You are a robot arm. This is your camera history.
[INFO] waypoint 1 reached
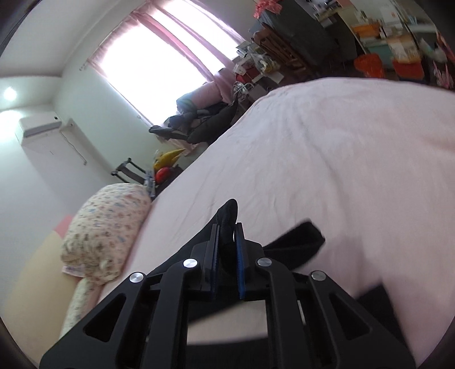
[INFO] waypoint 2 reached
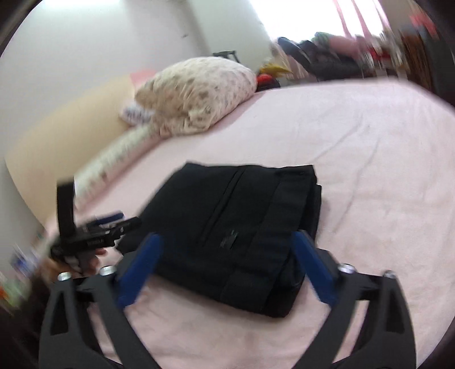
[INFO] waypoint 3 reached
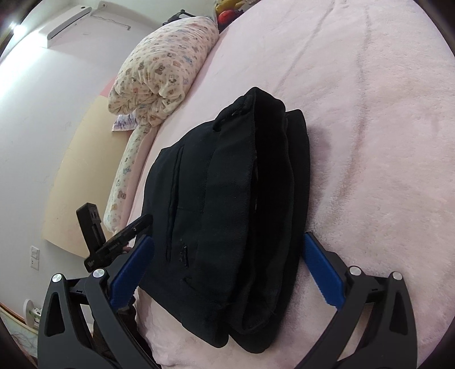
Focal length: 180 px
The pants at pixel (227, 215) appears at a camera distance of eleven centimetres.
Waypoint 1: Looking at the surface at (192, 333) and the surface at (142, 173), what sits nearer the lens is the surface at (192, 333).
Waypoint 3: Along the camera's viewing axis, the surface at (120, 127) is one hundred seven centimetres out.
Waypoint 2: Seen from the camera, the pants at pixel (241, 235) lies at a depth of twenty centimetres.
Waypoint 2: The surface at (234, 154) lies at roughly forty-eight centimetres from the camera.
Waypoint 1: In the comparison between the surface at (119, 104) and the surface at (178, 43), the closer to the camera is the surface at (178, 43).
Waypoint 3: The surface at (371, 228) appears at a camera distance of seven centimetres.
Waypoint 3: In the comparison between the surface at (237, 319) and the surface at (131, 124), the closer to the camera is the surface at (237, 319).
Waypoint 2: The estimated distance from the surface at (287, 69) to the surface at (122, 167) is one hundred ninety-four centimetres.
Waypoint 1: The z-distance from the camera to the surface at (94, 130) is one hundred ninety-nine centimetres.
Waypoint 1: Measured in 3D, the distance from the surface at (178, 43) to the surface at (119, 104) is one hundred sixteen centimetres.
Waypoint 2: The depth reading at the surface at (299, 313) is thirteen centimetres.
